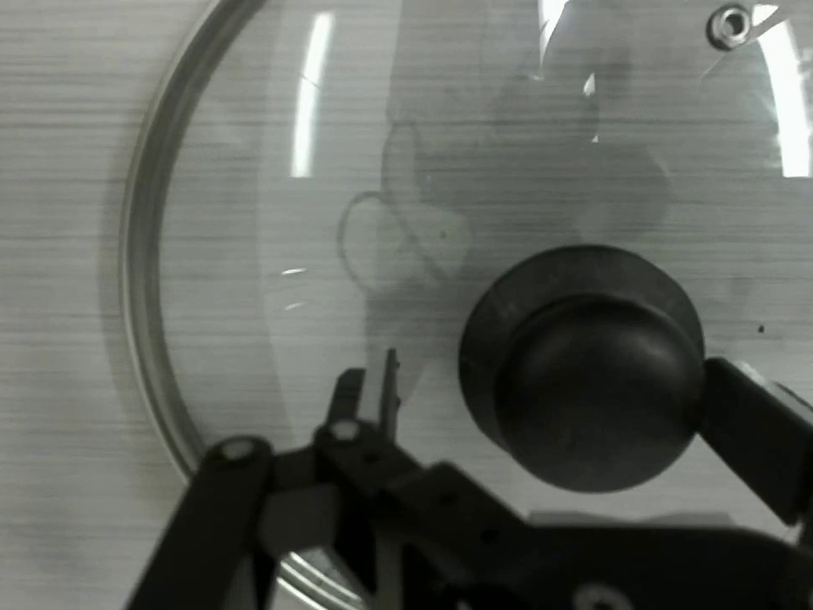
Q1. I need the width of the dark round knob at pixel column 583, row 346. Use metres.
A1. 0.062 metres

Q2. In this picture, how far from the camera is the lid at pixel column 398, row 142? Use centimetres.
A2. 18.0 centimetres

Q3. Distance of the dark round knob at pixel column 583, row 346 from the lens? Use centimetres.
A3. 14.4 centimetres

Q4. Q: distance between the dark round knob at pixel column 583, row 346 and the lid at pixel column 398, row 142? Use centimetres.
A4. 8.1 centimetres

